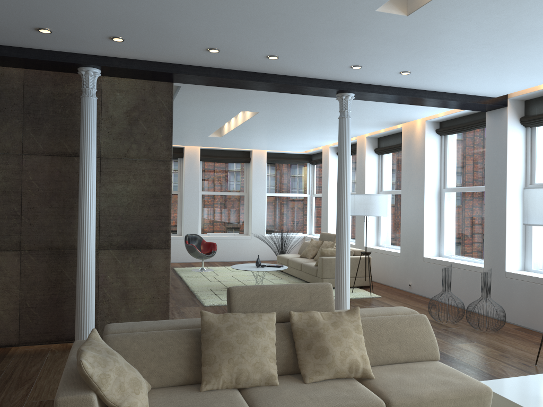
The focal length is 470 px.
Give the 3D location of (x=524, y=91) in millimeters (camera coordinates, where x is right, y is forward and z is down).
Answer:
(3261, 6069, -1441)

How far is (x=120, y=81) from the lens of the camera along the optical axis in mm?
5210

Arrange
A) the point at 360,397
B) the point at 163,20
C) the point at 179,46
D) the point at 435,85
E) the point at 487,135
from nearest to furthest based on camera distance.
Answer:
the point at 360,397
the point at 163,20
the point at 179,46
the point at 435,85
the point at 487,135

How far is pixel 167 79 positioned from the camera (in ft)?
17.1

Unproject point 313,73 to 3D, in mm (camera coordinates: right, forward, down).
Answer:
(473, 5275, -1454)

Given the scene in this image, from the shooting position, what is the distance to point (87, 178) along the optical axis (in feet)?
15.8

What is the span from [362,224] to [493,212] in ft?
12.1

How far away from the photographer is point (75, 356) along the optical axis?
281cm

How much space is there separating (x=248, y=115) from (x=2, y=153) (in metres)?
4.18

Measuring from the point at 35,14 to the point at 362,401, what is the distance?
3709 mm

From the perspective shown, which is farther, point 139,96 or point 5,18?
point 139,96

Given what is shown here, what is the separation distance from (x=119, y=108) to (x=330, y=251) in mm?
4767

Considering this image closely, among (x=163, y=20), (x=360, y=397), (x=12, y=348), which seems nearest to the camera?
(x=360, y=397)

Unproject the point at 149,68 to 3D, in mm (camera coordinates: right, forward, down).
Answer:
(-1271, 4891, -1409)

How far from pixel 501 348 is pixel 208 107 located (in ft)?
16.6

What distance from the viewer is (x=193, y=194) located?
12.2 m

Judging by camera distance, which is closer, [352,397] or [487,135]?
[352,397]

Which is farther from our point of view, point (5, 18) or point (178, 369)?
point (5, 18)

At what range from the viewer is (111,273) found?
518 cm

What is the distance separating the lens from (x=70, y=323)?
16.6ft

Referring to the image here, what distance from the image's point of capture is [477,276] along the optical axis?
6805 millimetres

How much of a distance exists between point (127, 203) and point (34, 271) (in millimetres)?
1171

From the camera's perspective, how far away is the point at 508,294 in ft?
20.5
